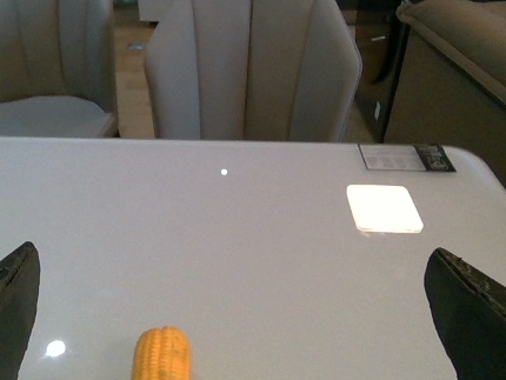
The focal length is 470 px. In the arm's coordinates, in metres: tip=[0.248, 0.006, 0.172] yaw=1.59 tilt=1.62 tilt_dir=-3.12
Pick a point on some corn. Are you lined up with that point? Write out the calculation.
Corn: pixel (159, 379)
Spot straight below the gripper: below the picture
Error right in the picture ≈ -0.044 m
Error up in the picture ≈ 0.175 m
Picture right, in the arm's axes = (cos(yaw), sin(yaw)) = (cos(1.59), sin(1.59)) = (-0.019, 1.000)
Picture up, in the arm's axes = (-sin(yaw), cos(yaw)) = (-1.000, -0.019)
Move = error right * picture right + error up * picture up = -0.044 * (-0.019, 1.000) + 0.175 * (-1.000, -0.019) = (-0.174, -0.047) m
Goal = tip + move = (0.248, 0.006) + (-0.174, -0.047) = (0.074, -0.041) m
Distance to move = sqrt((-0.174)^2 + (-0.047)^2) = 0.180 m
Lined up (within 0.02 m)? 0.180 >= 0.02, so no
